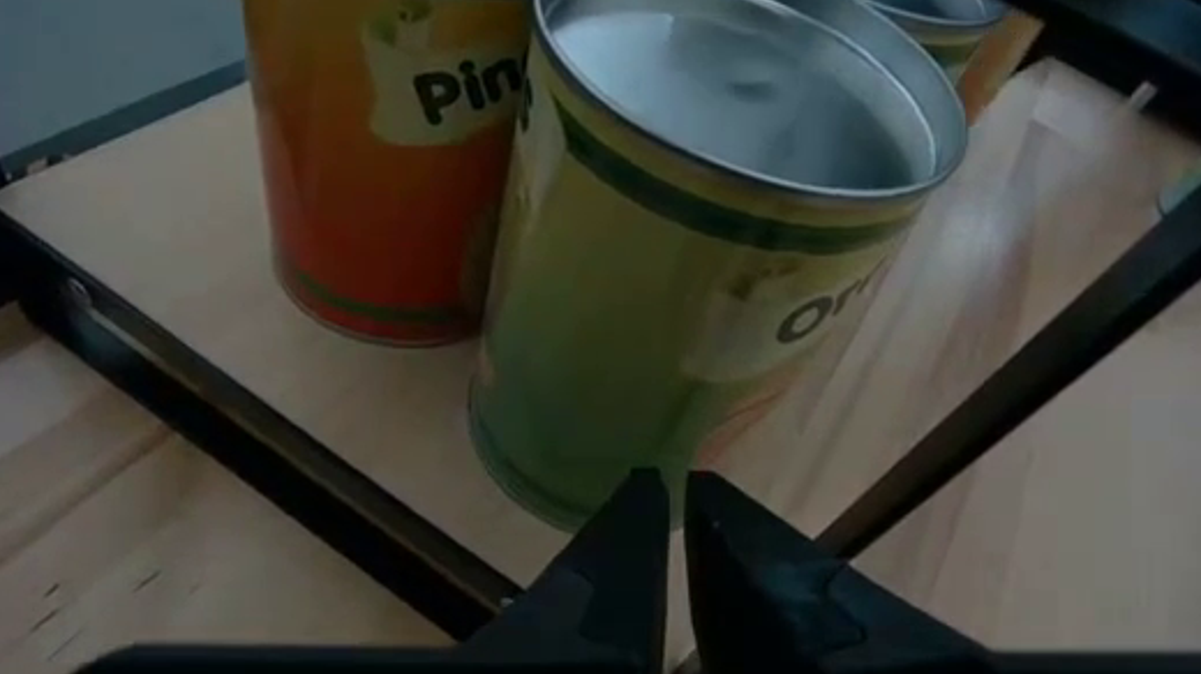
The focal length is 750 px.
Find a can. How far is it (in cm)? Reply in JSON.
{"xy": [714, 250], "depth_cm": 10.0}
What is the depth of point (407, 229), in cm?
15.5
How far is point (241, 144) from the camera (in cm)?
20.6
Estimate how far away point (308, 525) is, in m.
0.194
